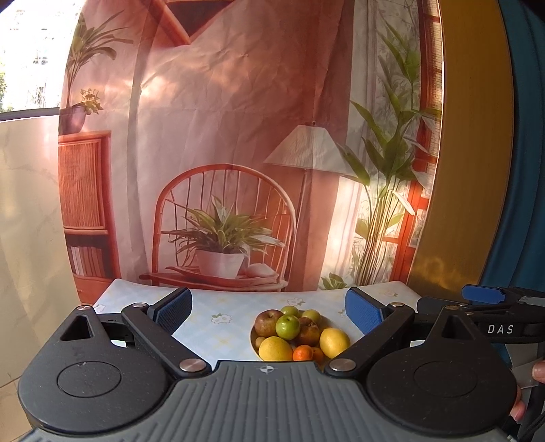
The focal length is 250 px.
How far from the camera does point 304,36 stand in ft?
1.785

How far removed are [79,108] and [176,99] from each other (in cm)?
29.5

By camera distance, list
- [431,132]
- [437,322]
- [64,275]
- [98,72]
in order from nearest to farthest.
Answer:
[437,322], [98,72], [431,132], [64,275]

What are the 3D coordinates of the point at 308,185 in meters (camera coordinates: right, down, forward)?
(0.115, -0.124, 0.696)

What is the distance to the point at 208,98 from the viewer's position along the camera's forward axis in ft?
1.878

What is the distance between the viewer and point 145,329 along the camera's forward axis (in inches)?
2.98

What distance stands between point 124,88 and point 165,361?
705 millimetres

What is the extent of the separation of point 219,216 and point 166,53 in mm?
480

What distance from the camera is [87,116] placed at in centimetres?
51.5

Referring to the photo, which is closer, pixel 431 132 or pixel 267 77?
pixel 267 77

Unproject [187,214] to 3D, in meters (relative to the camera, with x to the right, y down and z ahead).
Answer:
(-0.218, -0.041, 0.670)

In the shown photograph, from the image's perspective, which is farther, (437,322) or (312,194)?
(312,194)

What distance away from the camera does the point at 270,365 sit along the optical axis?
6.0 centimetres

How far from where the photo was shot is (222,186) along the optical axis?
0.657 metres

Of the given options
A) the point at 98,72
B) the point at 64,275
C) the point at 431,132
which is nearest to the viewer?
the point at 98,72

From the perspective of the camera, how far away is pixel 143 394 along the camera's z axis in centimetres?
4.5

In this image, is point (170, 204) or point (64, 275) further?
point (64, 275)

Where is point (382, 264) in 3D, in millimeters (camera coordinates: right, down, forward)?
(407, 121, 832)

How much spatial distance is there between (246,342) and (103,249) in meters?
0.511

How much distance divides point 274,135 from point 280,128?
0.091 ft

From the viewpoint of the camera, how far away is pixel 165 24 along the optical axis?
0.472 m

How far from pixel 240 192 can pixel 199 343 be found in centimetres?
39.3

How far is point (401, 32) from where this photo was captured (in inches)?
21.97
